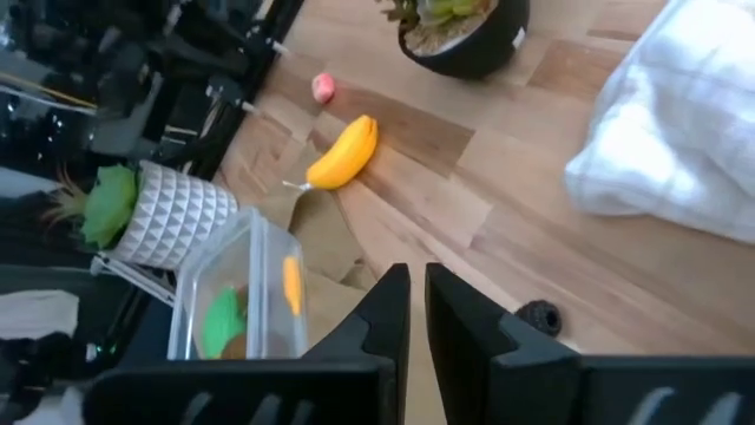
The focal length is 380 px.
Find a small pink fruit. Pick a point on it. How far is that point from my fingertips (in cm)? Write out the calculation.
Where the fingertips would meet: at (422, 279), depth ≈ 10.9 cm
Small pink fruit: at (323, 84), depth ≈ 45.1 cm
Forward = object depth − fingertip depth = 45.1 − 10.9 = 34.2 cm
Right of the fingertips ≈ -8.4 cm
Down from the fingertips ≈ -17.1 cm
Straight-line distance = √(forward² + right² + down²) = √(34.2² + (-8.4)² + (-17.1)²) = 39.1 cm
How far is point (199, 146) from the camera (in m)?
0.629
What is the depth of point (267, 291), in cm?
32.6
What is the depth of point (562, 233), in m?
0.234
